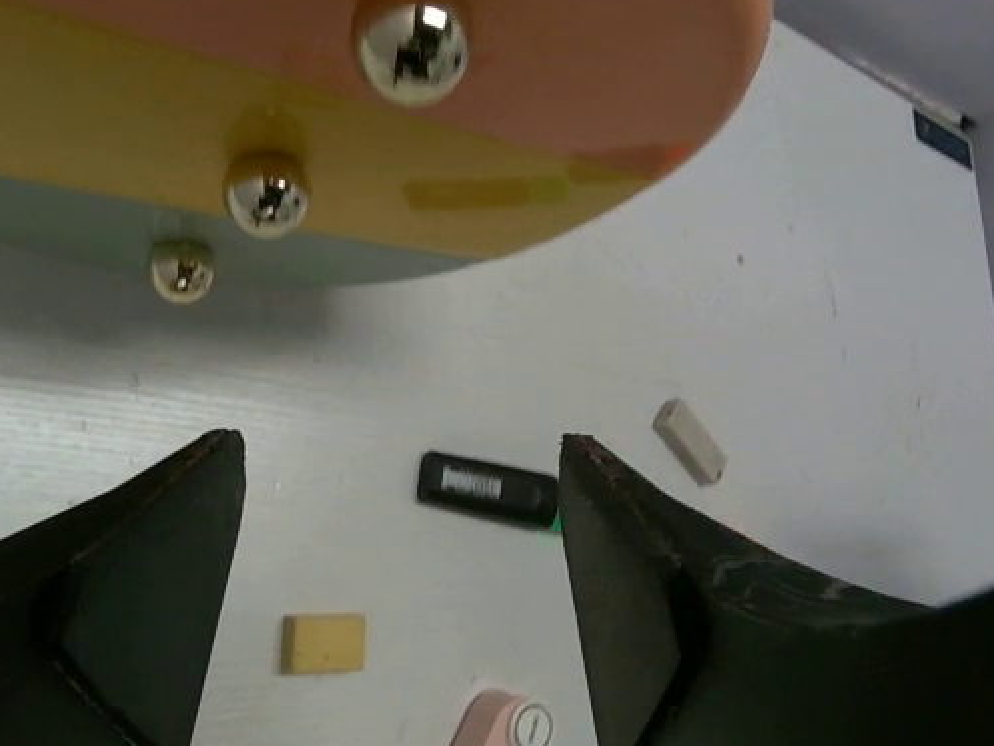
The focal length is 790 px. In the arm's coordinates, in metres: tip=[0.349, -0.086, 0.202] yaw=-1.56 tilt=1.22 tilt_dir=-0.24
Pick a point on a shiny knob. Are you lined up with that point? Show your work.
Shiny knob: pixel (266, 190)
Going straight down, the gripper lands at: (142, 508)
Error right in the picture ~ -0.011 m (measured in the arm's xy plane; from this camera angle, the point appears right of the landing spot)
Error up in the picture ~ 0.071 m
Picture right, in the arm's axes = (cos(yaw), sin(yaw)) = (cos(-1.56), sin(-1.56)) = (0.011, -1.000)
Picture up, in the arm's axes = (-sin(yaw), cos(yaw)) = (1.000, 0.011)
Move = error right * picture right + error up * picture up = -0.011 * (0.011, -1.000) + 0.071 * (1.000, 0.011) = (0.071, 0.012) m
Goal = tip + move = (0.349, -0.086) + (0.071, 0.012) = (0.420, -0.074) m
Length of the move = sqrt(0.071**2 + 0.012**2) = 0.072 m
Lined up (within 0.02 m)? 0.072 >= 0.02, so no
